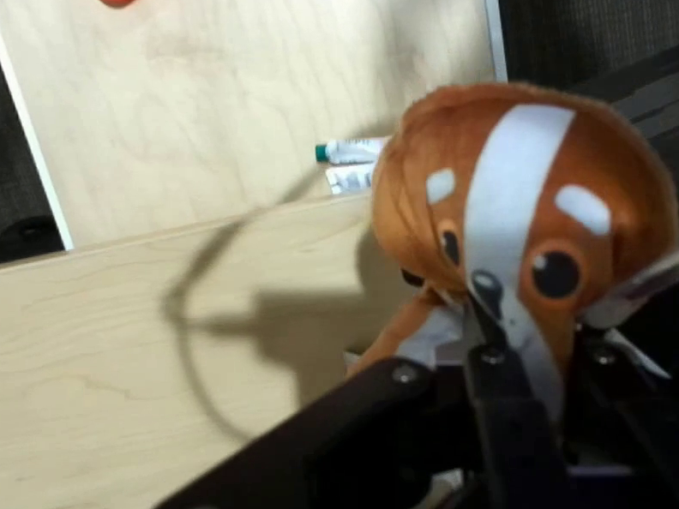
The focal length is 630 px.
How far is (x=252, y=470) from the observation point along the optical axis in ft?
0.312

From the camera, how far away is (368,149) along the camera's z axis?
440 mm

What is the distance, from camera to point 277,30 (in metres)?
0.441

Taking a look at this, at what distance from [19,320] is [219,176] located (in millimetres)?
164

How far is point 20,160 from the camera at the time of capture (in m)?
1.266

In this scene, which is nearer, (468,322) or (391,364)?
(391,364)

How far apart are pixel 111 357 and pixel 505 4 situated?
2.983ft

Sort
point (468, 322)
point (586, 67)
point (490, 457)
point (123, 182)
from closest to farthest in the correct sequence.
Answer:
point (490, 457), point (468, 322), point (123, 182), point (586, 67)

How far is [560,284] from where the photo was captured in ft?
0.446

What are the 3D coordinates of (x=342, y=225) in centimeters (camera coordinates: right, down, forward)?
(0.2, -1.8, 39.5)

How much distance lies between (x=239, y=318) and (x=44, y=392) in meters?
0.151

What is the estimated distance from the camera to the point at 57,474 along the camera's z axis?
0.472 m

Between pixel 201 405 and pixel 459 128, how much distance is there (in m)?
0.342

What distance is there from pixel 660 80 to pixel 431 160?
26.4 centimetres

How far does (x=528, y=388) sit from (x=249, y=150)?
375 millimetres

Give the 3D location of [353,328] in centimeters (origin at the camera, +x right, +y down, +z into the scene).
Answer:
(1.0, 4.9, 41.1)

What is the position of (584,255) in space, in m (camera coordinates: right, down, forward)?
(0.055, 0.000, 0.136)

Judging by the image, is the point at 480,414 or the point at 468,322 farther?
the point at 468,322

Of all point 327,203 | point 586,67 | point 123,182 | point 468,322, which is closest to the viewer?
point 468,322

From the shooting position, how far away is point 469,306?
147 millimetres

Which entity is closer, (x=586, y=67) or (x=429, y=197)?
(x=429, y=197)

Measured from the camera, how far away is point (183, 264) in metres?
0.415

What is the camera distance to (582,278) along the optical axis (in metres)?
0.136
